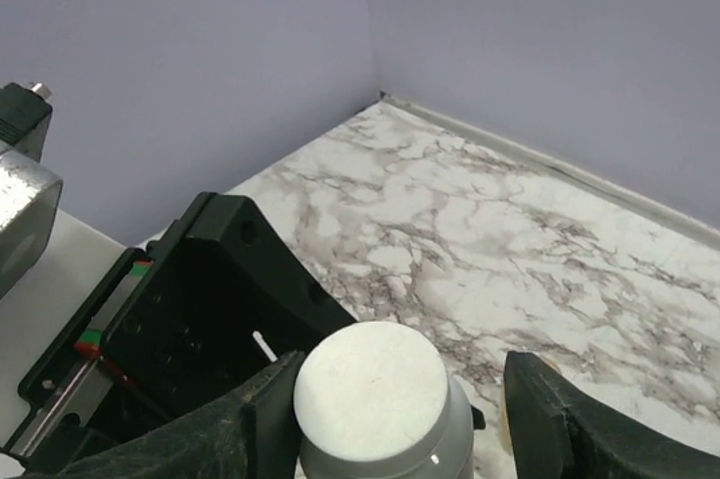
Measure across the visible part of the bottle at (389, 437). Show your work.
Physical size ≈ 4.5 cm
Endpoints: (302, 449), (471, 427)
Apparent size = sqrt((471 - 302)^2 + (449 - 427)^2) = 170 px
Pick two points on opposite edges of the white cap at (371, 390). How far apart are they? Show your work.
Physical size ≈ 4.0 cm
Endpoints: (371, 322), (371, 476)
Apparent size = 476 - 322 = 154 px
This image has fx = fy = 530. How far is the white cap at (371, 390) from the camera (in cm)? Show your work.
Distance from the camera = focal length * physical size / apparent size = 530 * 4.0 / 154 = 13.8 cm
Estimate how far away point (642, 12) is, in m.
0.55
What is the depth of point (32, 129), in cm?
11.0
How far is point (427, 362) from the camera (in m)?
0.14
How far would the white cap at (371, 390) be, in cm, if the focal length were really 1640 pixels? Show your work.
Distance from the camera = focal length * physical size / apparent size = 1640 * 4.0 / 154 = 42.6 cm
